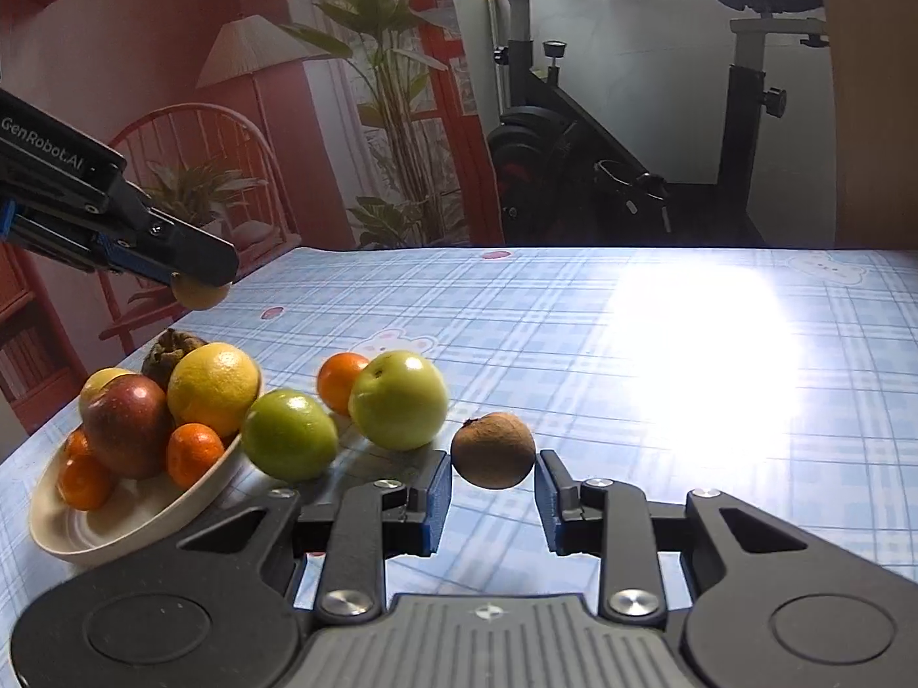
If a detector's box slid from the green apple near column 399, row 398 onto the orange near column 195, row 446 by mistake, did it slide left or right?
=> left
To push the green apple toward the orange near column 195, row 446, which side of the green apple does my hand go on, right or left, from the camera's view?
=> right
